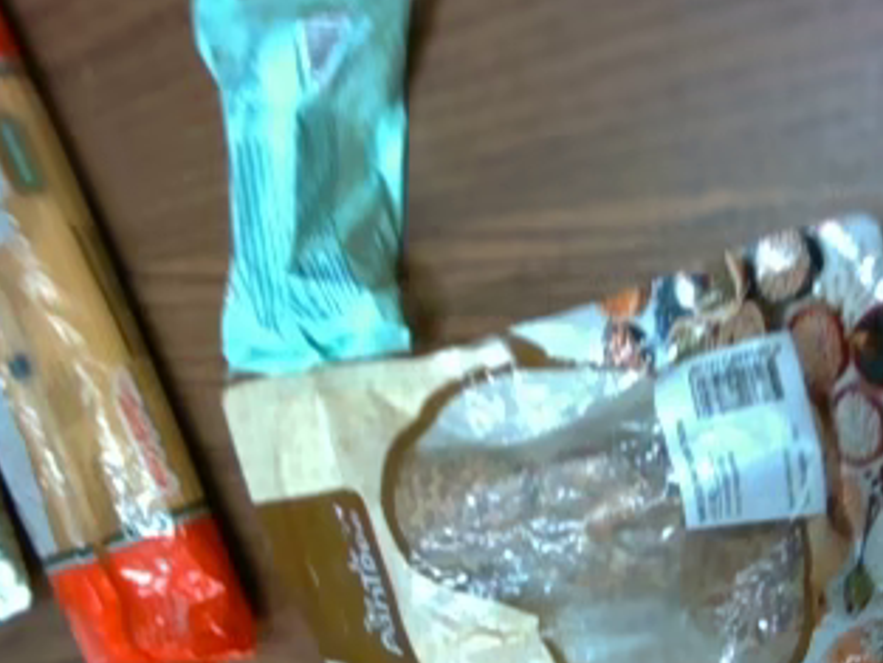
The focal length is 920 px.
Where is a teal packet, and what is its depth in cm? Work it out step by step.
Location: (303, 40)
Opposite edges: (229, 173), (402, 173)
Span in pixels = 402 - 229 = 173 px
True span: about 5.4 cm
Distance from the camera = focal length * true span / span in pixels = 920 * 5.4 / 173 = 28.7 cm
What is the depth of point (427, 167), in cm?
29.9
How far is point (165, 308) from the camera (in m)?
0.358
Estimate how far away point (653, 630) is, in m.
0.273
